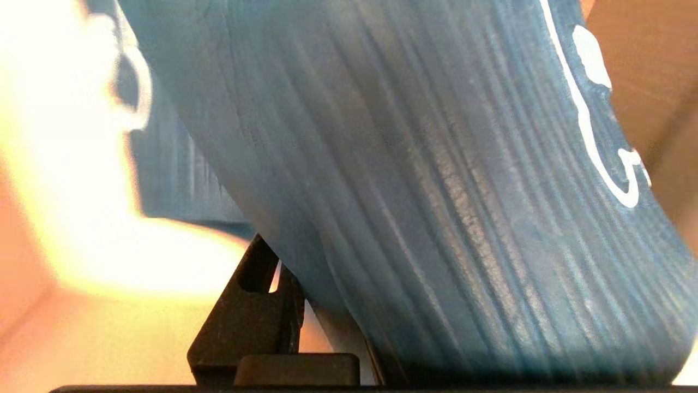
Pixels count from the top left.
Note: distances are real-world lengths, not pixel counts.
the spot at (97, 328) ↔ the spot at (154, 335) distance:
35 millimeters
the spot at (98, 358) range from camera:
205 millimeters
range to the spot at (97, 328):
216 millimeters
the spot at (64, 332) depth from viewpoint:
212 millimeters
depth to the spot at (154, 335):
218 millimeters
measured depth of the spot at (178, 355):
213 millimeters
estimated depth of the spot at (182, 365):
211 millimeters
estimated depth of the spot at (50, 302):
221 millimeters
